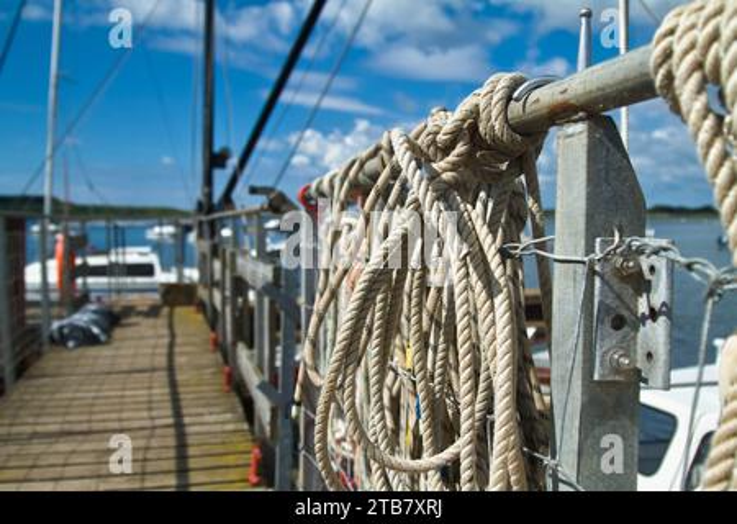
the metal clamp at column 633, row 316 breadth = 74 millimeters
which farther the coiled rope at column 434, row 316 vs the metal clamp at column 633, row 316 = the coiled rope
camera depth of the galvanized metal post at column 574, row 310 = 1027 millimeters
